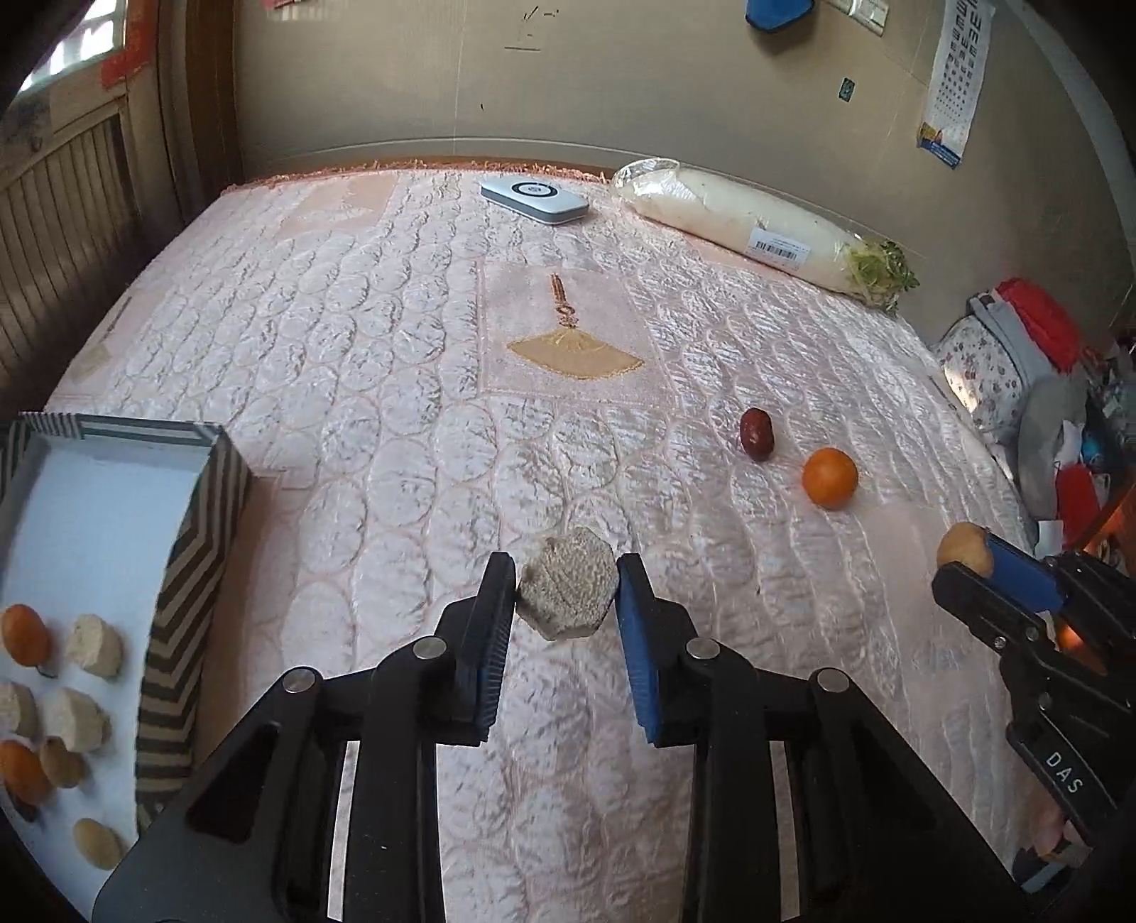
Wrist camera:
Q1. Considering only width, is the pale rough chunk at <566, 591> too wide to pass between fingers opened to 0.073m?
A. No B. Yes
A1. A. No

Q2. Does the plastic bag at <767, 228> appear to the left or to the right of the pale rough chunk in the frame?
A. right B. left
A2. A. right

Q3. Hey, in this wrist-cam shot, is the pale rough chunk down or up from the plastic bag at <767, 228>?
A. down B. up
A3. A. down

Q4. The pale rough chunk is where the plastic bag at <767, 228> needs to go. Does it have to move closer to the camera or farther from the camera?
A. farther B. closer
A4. B. closer

